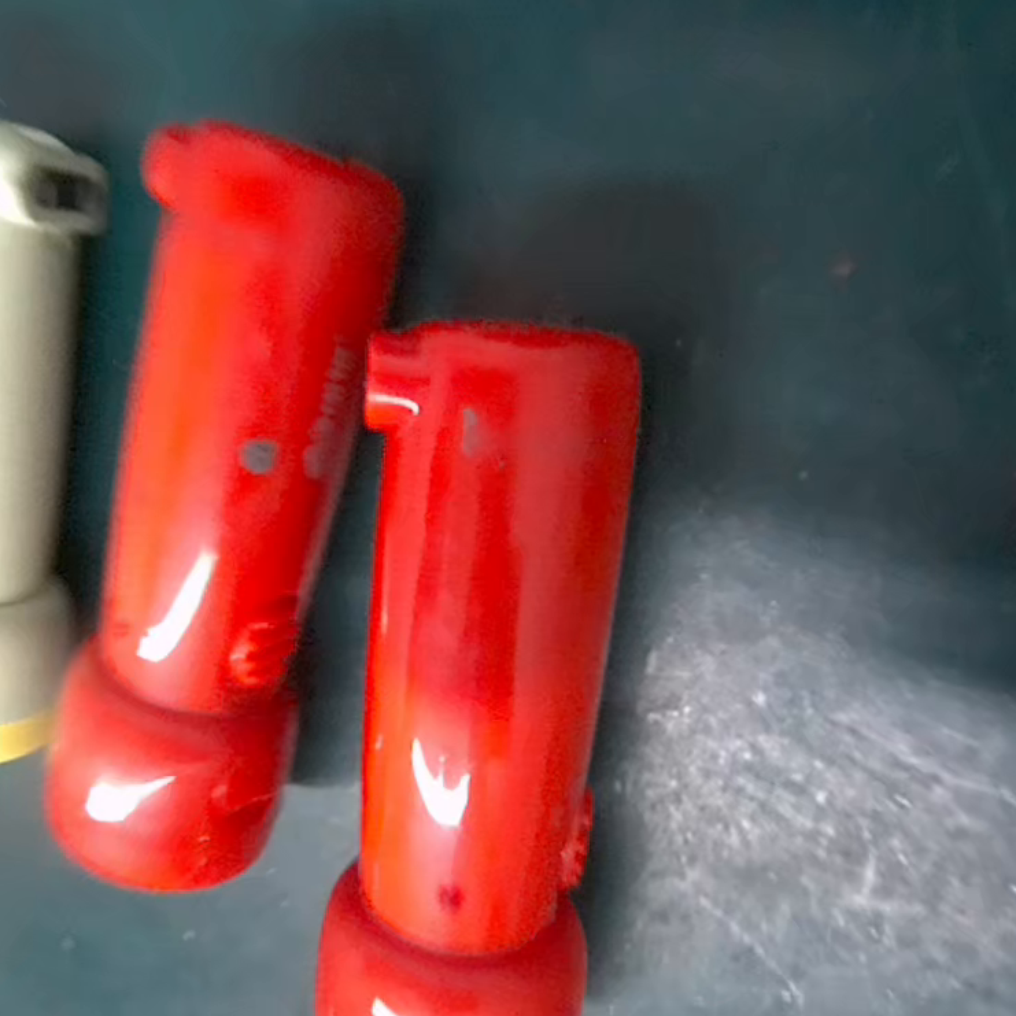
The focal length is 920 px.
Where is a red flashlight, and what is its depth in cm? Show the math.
Pixel: (274, 265)
Opposite edges: (162, 891), (281, 142)
Apparent span = sqrt((281 - 162)**2 + (891 - 142)**2) = 758 px
Physical span ~ 11.8 cm
Distance from the camera = focal length * physical span / apparent span = 920 * 11.8 / 758 = 14.3 cm
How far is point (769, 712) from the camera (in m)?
0.15
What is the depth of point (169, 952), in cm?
24.2
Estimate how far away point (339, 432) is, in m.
0.15
